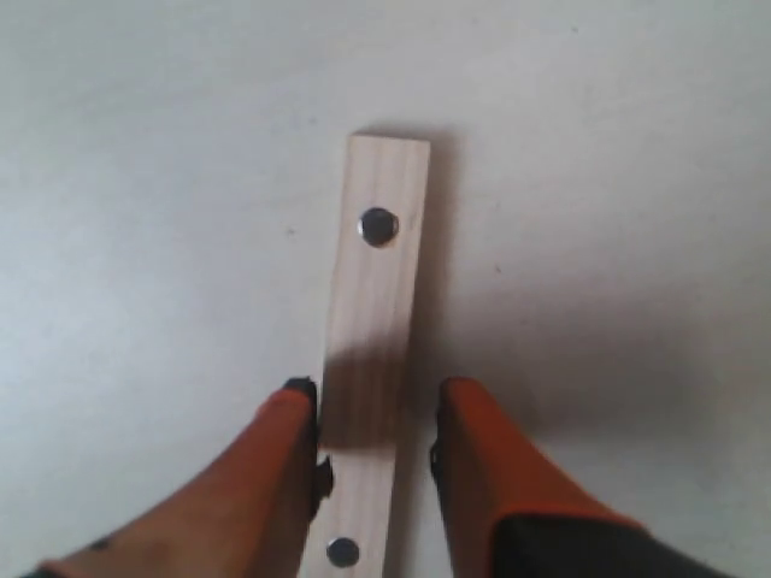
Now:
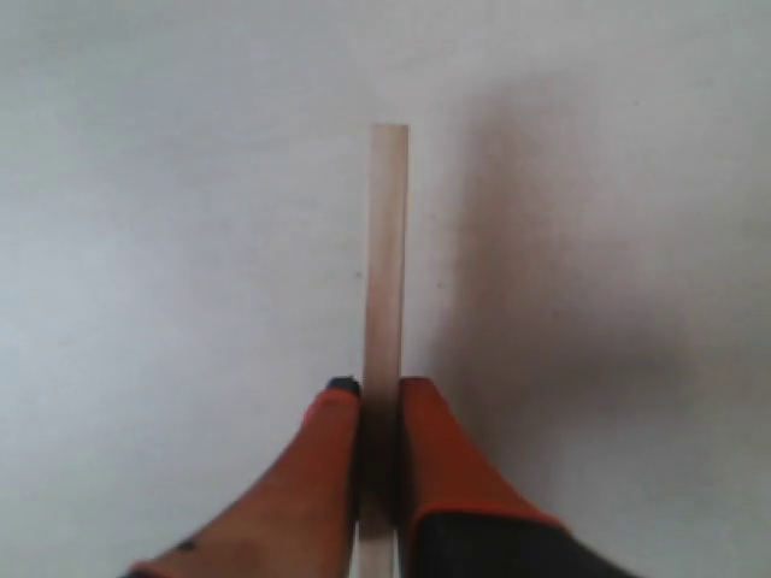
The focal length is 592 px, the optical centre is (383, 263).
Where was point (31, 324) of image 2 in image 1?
out of view
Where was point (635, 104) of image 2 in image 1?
[575, 34]
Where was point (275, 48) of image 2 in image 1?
out of view
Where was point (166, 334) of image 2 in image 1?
[104, 311]
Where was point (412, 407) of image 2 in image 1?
on the gripper
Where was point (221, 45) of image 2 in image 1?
out of view
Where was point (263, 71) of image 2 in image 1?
[180, 23]
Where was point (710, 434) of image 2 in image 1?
[675, 382]
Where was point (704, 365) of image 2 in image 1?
[664, 310]
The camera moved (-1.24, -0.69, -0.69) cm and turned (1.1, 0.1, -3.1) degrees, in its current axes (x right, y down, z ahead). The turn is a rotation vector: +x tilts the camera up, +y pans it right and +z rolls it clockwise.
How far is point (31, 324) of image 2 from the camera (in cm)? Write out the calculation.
Same point in image 1: out of view, so can't triangulate
Depth ~ 14.8 cm
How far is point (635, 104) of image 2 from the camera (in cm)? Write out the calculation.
Same point in image 1: (575, 34)
Lens distortion: small
With the camera's turn undone = (575, 34) rotated by (-1.1, -0.1, 3.1) degrees = (584, 58)
Disparity in x = 584 - 635 = -51 px
Pixels from centre = 584 - 383 = 201 px
Depth = (focal length * move right - pixels from centre * move ahead) / disparity = (592 * (-1.24) - 201 * (-0.69)) / (-51) = (-734.08 - (-138.69)) / (-51) = -595.39 / (-51) = 11.7 cm
